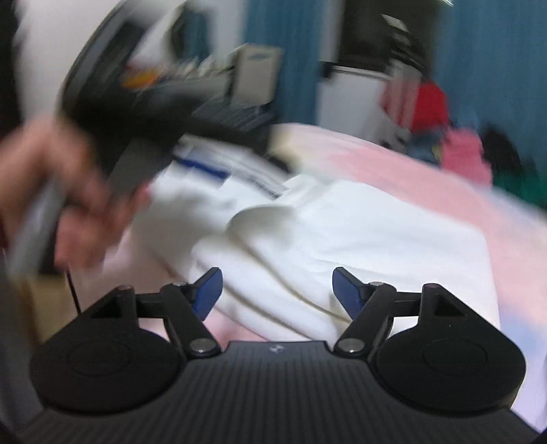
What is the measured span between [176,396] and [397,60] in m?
1.261

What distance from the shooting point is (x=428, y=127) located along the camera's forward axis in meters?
1.090

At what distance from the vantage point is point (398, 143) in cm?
121.3

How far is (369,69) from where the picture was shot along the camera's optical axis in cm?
149.7

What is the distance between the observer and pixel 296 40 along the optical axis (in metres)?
1.473

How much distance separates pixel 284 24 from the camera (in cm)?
145.5

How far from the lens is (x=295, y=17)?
1389mm

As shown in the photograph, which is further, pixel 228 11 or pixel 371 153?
pixel 228 11

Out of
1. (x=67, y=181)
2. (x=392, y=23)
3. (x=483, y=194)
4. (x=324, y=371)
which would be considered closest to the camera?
(x=324, y=371)

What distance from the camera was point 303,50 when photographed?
148.6 cm

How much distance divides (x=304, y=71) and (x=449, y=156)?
3.623 ft

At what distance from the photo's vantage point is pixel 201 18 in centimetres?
148.6

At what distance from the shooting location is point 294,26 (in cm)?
143.1

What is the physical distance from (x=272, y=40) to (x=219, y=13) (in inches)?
22.60

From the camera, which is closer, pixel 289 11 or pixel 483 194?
pixel 483 194

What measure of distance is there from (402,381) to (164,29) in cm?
205.1

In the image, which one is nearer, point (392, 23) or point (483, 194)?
point (483, 194)

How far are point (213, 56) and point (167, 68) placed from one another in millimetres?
375

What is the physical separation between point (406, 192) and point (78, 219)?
1.610ft

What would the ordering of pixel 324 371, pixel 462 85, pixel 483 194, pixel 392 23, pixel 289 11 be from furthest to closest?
1. pixel 289 11
2. pixel 462 85
3. pixel 392 23
4. pixel 483 194
5. pixel 324 371

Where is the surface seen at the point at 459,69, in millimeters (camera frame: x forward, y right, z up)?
(1054, 1111, 894)

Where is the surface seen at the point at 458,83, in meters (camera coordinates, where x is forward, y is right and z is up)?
(1.104, 1.105, 0.810)

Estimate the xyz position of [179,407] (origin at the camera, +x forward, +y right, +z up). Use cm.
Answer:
(3.7, -1.9, -3.8)
